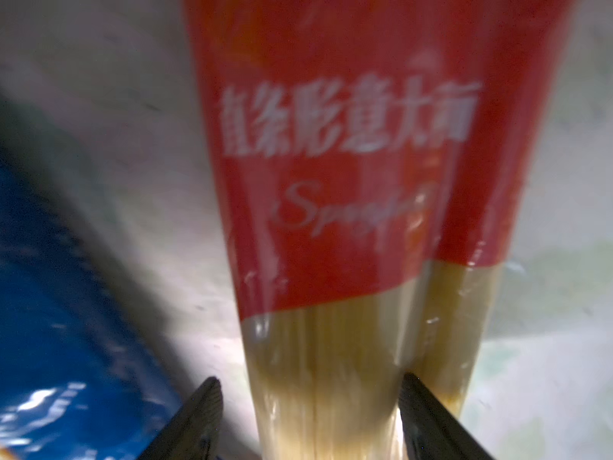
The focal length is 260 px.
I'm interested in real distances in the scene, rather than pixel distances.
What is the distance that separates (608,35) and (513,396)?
0.401ft

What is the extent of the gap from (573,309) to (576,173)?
4.9cm

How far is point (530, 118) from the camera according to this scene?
0.239 feet

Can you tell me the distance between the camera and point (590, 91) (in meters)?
0.071

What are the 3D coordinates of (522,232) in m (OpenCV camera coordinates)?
(0.071, 0.001, 0.085)

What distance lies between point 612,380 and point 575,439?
3.6 cm

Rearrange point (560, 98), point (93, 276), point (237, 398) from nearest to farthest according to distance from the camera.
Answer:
point (560, 98) → point (93, 276) → point (237, 398)

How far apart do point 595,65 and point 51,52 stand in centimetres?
15.0

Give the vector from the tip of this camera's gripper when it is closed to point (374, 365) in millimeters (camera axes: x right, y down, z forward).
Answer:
(21, -17, -17)

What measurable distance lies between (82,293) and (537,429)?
0.642ft

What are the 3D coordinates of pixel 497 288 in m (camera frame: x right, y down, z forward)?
(0.068, 0.019, 0.092)

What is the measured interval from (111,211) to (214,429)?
3.21 inches

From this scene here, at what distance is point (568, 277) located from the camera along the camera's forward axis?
0.294 feet

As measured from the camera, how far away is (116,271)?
10.2 centimetres

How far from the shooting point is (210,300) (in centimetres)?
10.4

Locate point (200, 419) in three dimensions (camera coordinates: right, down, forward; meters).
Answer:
(-0.033, 0.055, 0.078)

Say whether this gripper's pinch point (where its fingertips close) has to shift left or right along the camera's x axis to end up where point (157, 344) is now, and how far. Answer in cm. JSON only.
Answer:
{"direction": "left", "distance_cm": 6.5}

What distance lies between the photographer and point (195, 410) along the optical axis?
74 millimetres

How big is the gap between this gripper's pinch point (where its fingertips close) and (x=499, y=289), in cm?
7.8

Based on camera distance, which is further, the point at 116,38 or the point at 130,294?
the point at 130,294

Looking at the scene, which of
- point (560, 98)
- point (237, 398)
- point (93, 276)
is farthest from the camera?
point (237, 398)

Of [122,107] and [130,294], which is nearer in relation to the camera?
[122,107]

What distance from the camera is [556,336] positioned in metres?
0.098

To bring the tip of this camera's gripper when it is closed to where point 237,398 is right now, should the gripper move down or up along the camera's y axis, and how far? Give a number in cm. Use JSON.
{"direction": "down", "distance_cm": 2.3}

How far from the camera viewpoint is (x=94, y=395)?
8.0 cm

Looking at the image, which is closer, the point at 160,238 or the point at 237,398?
the point at 160,238

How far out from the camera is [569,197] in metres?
0.081
